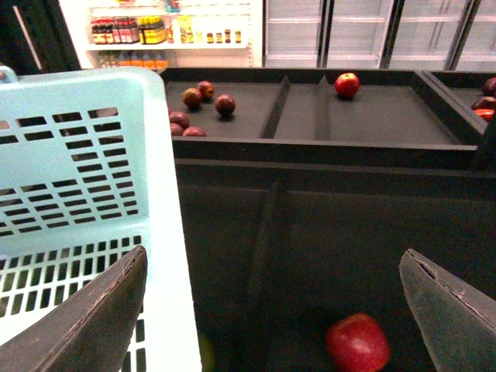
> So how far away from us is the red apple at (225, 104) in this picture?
107.6 cm
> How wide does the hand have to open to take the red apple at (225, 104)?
6.8 cm
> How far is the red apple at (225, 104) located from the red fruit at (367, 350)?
88.2 cm
